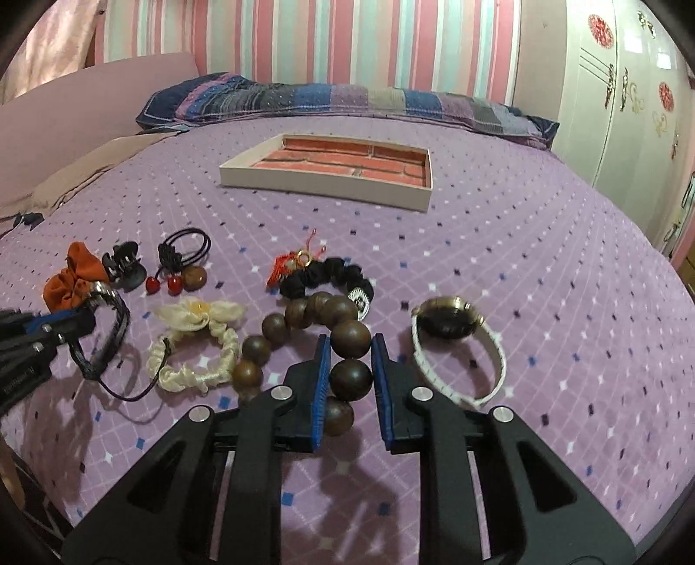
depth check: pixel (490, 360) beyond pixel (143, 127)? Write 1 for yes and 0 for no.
0

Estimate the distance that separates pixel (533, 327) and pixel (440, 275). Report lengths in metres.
0.101 meters

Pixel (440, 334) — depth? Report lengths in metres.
0.180 meters

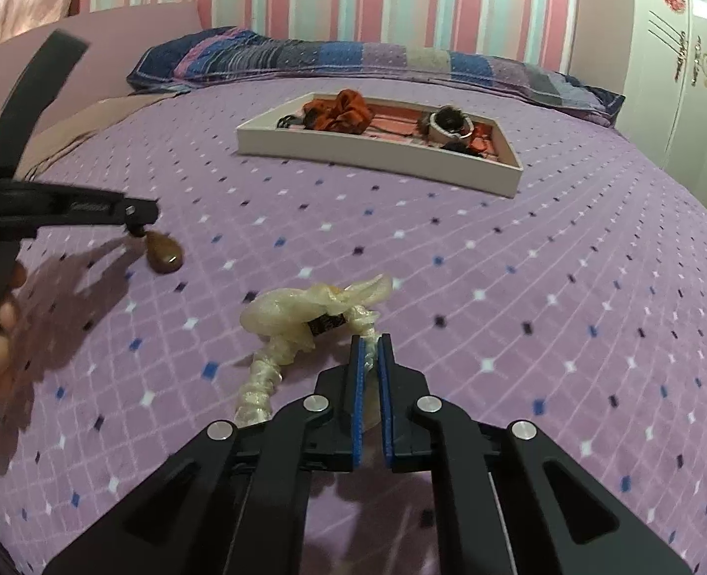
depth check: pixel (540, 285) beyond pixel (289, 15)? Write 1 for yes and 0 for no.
0

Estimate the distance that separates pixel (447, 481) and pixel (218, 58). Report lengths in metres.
1.476 meters

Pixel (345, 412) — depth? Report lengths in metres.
0.079 meters

